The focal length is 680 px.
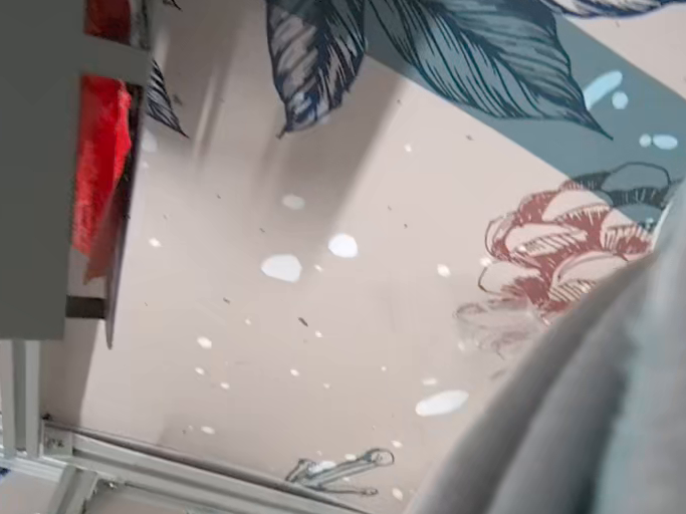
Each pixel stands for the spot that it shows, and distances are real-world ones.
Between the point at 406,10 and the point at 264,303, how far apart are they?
0.936ft

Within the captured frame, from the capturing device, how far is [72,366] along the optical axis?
73.3cm

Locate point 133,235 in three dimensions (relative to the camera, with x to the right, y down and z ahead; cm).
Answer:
(-16.1, -1.1, 60.6)

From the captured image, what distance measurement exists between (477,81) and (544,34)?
51 mm

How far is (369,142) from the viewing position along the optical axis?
502 millimetres

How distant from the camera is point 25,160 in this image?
31.7 cm

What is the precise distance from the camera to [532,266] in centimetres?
53.2

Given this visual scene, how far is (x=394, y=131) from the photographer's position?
19.33 inches

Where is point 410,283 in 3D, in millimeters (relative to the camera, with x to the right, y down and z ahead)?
(61, 22, 578)

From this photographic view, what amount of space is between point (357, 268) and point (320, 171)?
0.300 ft

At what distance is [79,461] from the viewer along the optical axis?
787 mm

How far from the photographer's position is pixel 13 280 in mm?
371

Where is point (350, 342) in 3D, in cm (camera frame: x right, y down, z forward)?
(1.1, 7.7, 64.6)

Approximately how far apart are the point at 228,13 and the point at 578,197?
0.831 ft

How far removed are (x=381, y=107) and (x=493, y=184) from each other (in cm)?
9.3

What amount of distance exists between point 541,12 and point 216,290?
1.166 ft

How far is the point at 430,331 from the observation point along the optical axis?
0.610m

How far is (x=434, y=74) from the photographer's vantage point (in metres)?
0.458
